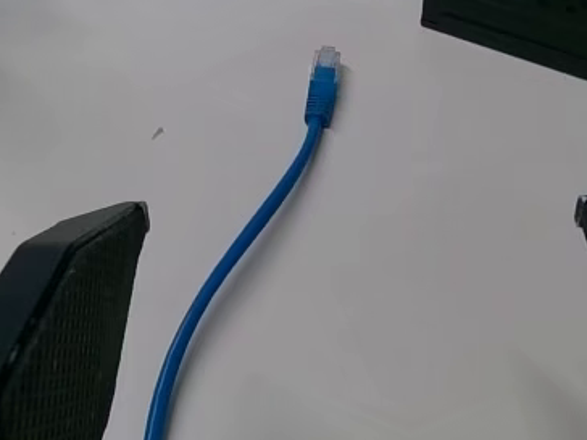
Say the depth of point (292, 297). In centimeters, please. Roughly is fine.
20 cm
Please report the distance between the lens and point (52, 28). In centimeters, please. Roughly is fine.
30 cm
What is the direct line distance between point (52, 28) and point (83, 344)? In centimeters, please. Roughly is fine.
26 cm
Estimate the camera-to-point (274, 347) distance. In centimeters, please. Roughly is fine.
19 cm
